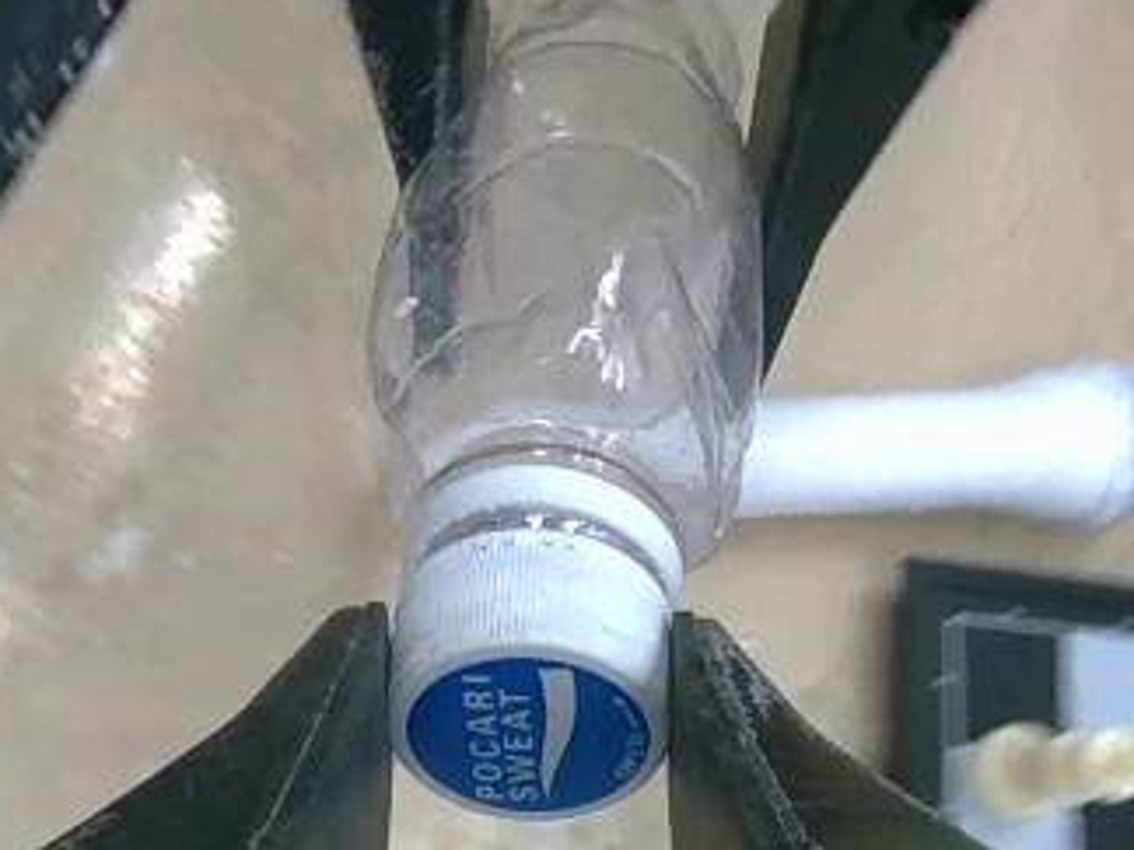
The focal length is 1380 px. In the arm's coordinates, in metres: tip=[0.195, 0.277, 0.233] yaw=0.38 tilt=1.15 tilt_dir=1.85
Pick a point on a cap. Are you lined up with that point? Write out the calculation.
Cap: pixel (530, 627)
Spot straight below the gripper: (341, 762)
Error right in the picture ≈ -0.004 m
Error up in the picture ≈ -0.001 m
Picture right, in the arm's axes = (cos(yaw), sin(yaw)) = (cos(0.38), sin(0.38)) = (0.929, 0.371)
Picture up, in the arm's axes = (-sin(yaw), cos(yaw)) = (-0.371, 0.929)
Move = error right × picture right + error up × picture up = -0.004 × (0.929, 0.371) + (-0.001) × (-0.371, 0.929) = (-0.003, -0.002) m
Target = tip + move = (0.195, 0.277) + (-0.003, -0.002) = (0.192, 0.275) m
Length of the move = √((-0.003)² + (-0.002)²) = 0.004 m
Lined up (within 0.02 m)? 0.004 < 0.02, so yes
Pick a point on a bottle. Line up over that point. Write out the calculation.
Bottle: pixel (568, 278)
Spot straight below the gripper: (341, 762)
Error right in the picture ≈ 0.005 m
Error up in the picture ≈ 0.044 m
Picture right, in the arm's axes = (cos(yaw), sin(yaw)) = (cos(0.38), sin(0.38)) = (0.929, 0.371)
Picture up, in the arm's axes = (-sin(yaw), cos(yaw)) = (-0.371, 0.929)
Move = error right × picture right + error up × picture up = 0.005 × (0.929, 0.371) + 0.044 × (-0.371, 0.929) = (-0.012, 0.043) m
Target = tip + move = (0.195, 0.277) + (-0.012, 0.043) = (0.183, 0.320) m
Length of the move = √((-0.012)² + 0.043²) = 0.045 m
Lined up to begin with (within 0.02 m)? 0.045 ≥ 0.02, so no
